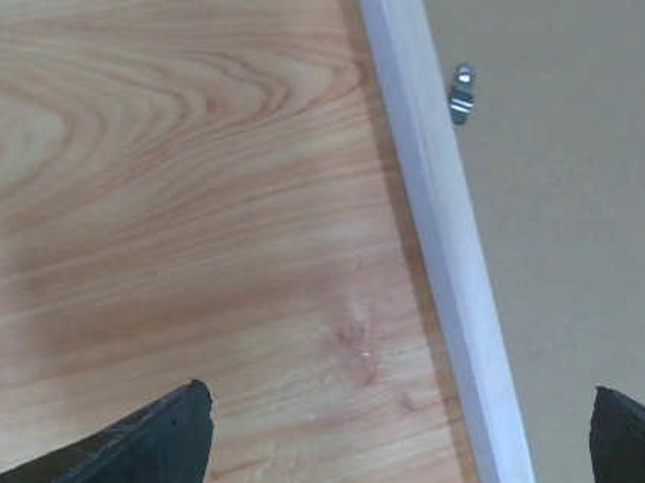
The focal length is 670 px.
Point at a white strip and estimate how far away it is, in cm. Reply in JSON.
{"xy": [452, 226], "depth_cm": 25.5}
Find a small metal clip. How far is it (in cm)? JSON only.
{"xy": [462, 87], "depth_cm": 25.2}
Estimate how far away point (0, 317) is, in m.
0.208
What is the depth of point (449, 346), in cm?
26.6
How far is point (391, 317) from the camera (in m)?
0.256
